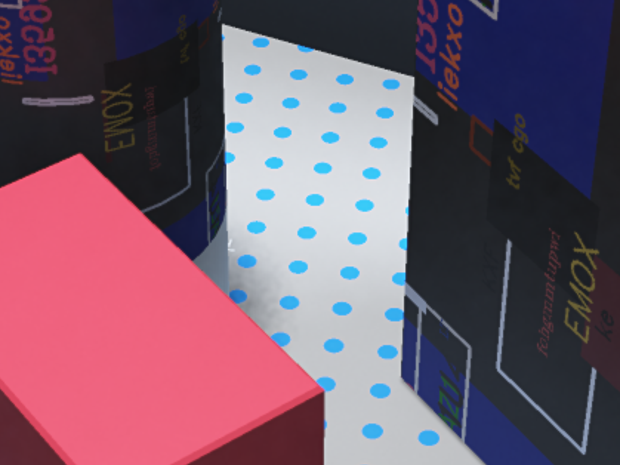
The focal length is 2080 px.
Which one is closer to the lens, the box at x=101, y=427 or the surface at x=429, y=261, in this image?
the box at x=101, y=427
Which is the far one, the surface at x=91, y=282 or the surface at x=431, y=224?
the surface at x=431, y=224
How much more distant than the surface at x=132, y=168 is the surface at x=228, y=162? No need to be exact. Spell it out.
four inches
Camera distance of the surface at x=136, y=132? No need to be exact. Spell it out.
fifteen inches
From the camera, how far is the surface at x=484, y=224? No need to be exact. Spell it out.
fifteen inches
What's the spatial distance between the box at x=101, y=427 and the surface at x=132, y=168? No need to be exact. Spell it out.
three inches
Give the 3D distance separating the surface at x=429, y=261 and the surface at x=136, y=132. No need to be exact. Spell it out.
three inches
